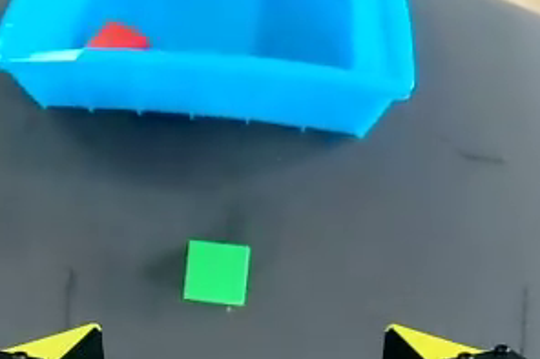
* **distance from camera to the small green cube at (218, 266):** 19 cm
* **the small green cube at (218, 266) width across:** 3 cm
